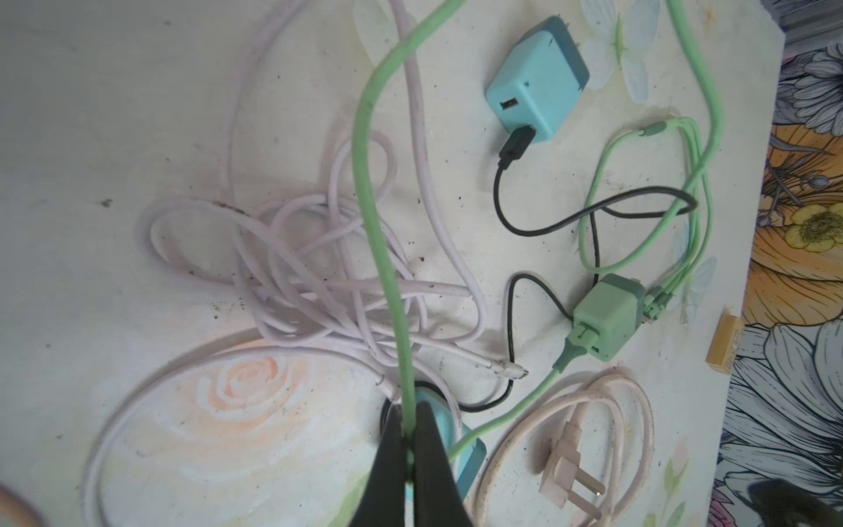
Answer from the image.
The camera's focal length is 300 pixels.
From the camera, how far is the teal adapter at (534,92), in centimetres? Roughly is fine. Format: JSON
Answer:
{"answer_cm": 15}
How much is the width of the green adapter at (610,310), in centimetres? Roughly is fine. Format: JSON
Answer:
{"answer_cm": 5}
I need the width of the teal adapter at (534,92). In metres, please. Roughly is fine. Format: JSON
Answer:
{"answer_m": 0.04}
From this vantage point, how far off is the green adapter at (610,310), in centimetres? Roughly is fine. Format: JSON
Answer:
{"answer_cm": 20}
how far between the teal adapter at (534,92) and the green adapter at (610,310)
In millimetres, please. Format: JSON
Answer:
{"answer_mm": 140}
